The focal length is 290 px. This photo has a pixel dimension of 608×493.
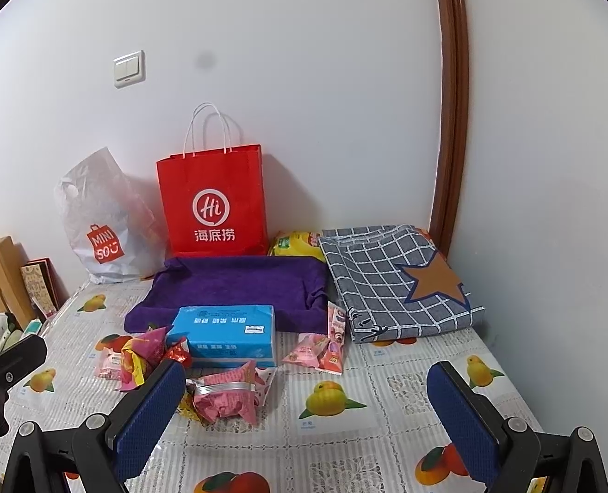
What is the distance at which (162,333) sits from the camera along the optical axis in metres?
0.331

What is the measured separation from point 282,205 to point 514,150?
557mm

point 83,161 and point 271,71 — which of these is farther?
point 271,71

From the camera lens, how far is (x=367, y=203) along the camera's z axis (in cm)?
72.7

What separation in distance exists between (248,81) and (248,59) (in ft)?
0.185

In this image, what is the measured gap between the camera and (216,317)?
39.4cm

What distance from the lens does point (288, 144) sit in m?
0.650

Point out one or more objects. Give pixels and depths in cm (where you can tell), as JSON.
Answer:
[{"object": "blue tissue box", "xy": [231, 334], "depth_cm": 36.5}, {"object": "yellow packet", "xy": [295, 242], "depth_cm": 67.0}, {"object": "silver band", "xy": [230, 388]}, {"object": "checked cloth", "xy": [393, 280], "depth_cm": 55.5}]

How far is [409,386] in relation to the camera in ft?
1.114

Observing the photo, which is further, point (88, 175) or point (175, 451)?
point (88, 175)

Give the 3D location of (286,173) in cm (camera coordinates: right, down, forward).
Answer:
(-4.2, -17.8, 68.1)

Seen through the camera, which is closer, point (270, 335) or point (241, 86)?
point (270, 335)

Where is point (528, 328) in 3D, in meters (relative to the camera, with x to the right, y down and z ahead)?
(0.439, 0.145, 0.412)

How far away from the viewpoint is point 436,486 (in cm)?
20.1

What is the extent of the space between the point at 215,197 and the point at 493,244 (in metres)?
0.618

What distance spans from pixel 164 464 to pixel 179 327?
19.7 cm

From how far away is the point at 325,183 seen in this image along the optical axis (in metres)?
0.699

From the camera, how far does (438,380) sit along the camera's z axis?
0.090m
